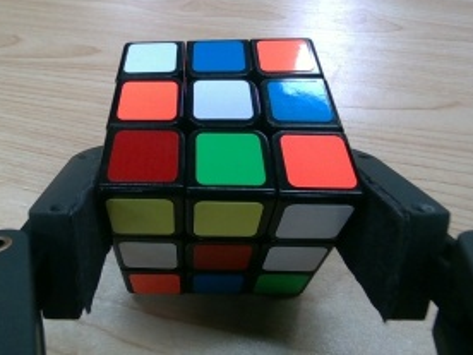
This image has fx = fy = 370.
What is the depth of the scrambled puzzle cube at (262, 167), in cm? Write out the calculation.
Physical size ≈ 5.1 cm
Opposite edges: (100, 167), (353, 167)
Apparent size = 353 - 100 = 253 px
Depth = focal length * physical size / apparent size = 370 * 5.1 / 253 = 7.5 cm
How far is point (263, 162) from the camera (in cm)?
7.4
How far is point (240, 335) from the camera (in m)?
0.111
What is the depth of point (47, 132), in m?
0.168
